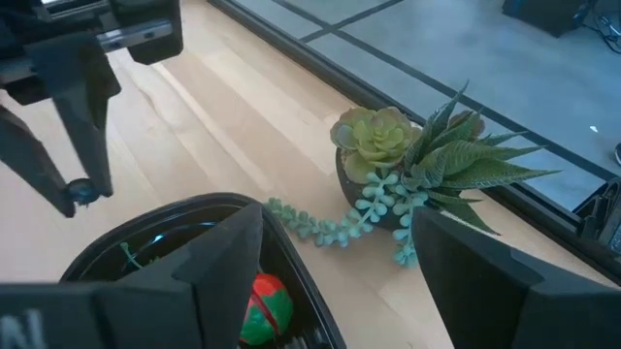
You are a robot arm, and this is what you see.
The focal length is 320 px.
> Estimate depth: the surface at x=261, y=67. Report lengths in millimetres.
Around 434 mm.
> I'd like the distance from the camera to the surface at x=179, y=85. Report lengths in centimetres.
Around 41.2 cm.
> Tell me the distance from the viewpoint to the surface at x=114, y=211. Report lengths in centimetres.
Around 29.0 cm.
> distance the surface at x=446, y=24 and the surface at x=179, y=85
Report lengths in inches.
Around 89.8 in.
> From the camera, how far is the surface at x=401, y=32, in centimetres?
Around 211.5 cm.
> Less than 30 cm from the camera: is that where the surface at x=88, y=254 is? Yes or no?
Yes.
